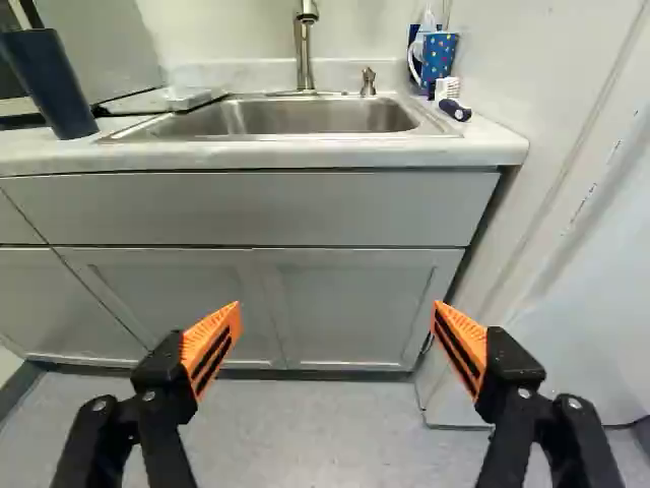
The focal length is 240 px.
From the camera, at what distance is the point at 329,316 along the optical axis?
0.64 meters

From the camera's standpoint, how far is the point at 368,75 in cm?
72.4

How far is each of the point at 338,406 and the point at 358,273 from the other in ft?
1.83

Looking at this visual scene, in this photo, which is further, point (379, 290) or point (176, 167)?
point (379, 290)

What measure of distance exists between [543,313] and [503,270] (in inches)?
3.47

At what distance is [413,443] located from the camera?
74.5 cm

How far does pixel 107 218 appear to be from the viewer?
1.573ft

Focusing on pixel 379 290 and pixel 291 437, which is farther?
pixel 291 437

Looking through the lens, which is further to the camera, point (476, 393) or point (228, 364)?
point (228, 364)

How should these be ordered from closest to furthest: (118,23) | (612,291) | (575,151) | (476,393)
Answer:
(476,393) < (575,151) < (612,291) < (118,23)

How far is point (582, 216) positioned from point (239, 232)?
539 mm

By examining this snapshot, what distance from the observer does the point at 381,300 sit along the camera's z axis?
59.3 centimetres

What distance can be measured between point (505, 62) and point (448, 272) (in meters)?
0.41

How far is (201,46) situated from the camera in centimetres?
78.2

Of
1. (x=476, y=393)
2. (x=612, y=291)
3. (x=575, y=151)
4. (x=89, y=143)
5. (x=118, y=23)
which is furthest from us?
(x=118, y=23)

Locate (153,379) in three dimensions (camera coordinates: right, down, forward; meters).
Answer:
(-0.079, 0.054, 0.104)

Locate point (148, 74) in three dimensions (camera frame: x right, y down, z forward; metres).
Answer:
(-0.575, -0.557, 0.732)

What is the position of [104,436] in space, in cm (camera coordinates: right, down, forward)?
(-9.0, 7.1, 9.1)

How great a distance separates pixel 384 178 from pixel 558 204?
0.24 metres

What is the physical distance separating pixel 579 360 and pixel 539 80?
481 mm

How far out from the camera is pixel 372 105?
2.379 ft

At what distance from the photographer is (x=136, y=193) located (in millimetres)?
446

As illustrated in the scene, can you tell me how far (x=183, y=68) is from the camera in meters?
0.80
